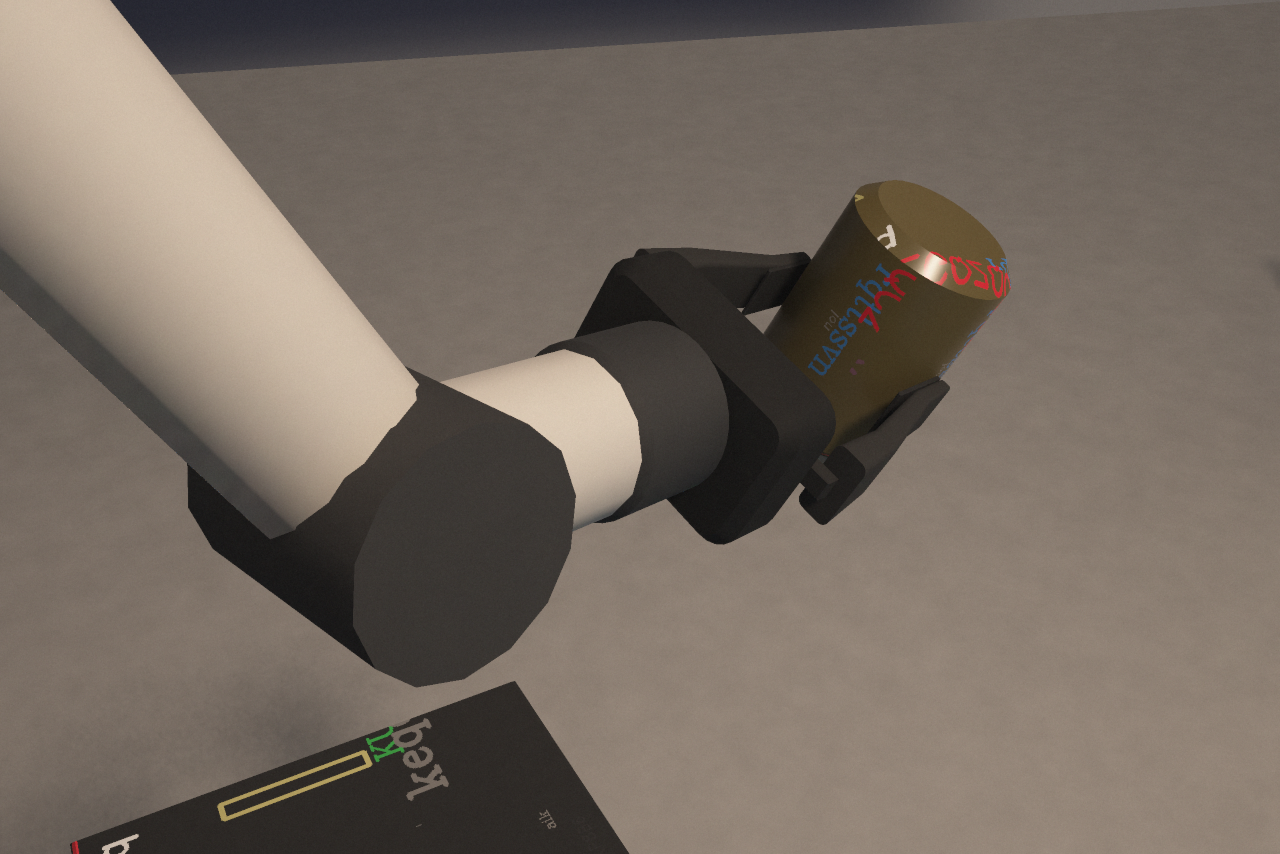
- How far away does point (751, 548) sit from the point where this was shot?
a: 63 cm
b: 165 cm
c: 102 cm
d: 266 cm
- b
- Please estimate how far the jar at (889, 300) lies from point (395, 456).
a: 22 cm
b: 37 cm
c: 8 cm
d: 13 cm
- a
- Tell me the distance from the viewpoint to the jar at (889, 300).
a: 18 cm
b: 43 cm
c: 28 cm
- b
